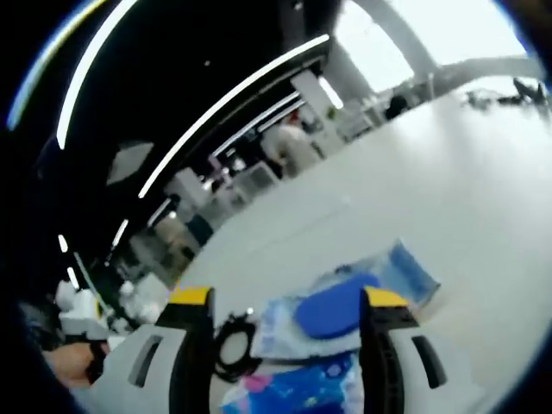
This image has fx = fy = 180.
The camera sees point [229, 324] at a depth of 25 cm.
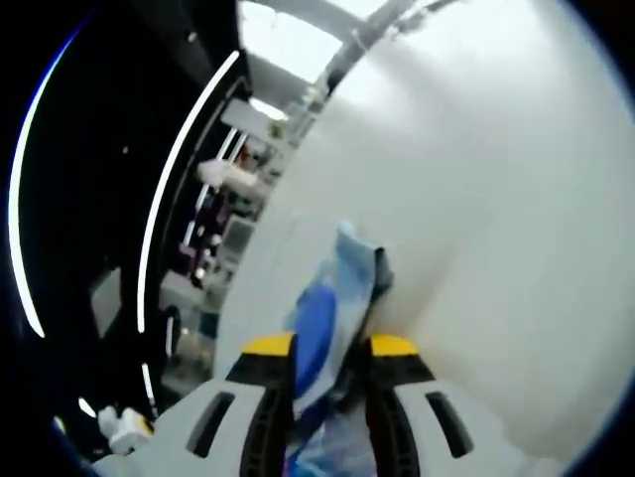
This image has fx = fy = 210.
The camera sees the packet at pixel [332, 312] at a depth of 14 cm.
